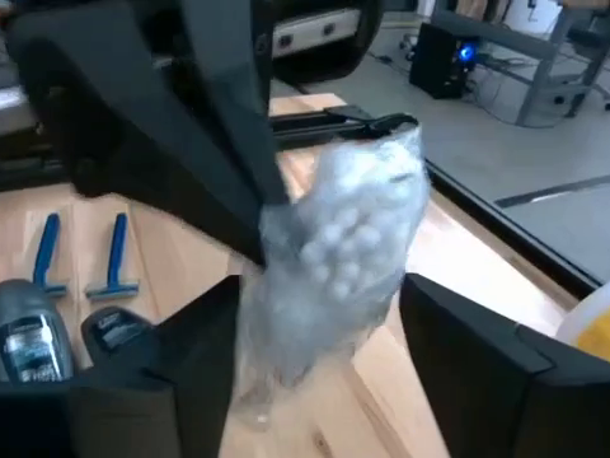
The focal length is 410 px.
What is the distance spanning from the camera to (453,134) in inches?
108.93

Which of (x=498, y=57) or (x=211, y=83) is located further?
(x=498, y=57)

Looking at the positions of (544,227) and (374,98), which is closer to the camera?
(544,227)

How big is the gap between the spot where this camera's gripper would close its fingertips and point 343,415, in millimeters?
194

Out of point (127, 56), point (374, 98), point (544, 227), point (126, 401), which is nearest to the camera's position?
point (126, 401)

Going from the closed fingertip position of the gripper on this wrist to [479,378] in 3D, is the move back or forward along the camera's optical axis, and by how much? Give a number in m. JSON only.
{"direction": "back", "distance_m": 0.037}

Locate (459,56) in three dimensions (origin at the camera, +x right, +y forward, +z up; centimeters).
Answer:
(121.8, 328.8, 136.3)

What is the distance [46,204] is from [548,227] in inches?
84.07

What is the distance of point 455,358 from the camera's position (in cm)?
8.0

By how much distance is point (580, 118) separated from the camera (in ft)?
10.412

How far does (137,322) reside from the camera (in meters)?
0.275

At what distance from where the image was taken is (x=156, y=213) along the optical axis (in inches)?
16.67

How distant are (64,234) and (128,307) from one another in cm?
12.3

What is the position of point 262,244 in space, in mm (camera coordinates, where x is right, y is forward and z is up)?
(-10, 97, -4)

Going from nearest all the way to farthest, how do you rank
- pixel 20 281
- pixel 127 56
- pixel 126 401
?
pixel 126 401, pixel 127 56, pixel 20 281

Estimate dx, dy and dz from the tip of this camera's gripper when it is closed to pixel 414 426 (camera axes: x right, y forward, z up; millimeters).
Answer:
(65, 161, -111)

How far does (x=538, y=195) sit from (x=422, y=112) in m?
1.107

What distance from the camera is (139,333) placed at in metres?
0.261

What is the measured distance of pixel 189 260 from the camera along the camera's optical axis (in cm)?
37.4

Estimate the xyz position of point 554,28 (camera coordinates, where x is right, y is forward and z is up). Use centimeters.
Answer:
(180.5, 301.5, 144.9)

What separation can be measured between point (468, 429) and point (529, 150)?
299.0 cm

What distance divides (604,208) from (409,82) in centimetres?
190.2

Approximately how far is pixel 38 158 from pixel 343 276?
0.471 meters

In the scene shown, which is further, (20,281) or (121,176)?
(20,281)

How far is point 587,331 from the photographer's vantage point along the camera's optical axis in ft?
0.861

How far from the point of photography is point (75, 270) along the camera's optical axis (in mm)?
349

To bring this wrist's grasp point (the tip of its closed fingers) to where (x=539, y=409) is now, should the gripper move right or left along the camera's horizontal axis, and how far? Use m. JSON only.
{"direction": "right", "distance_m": 0.026}
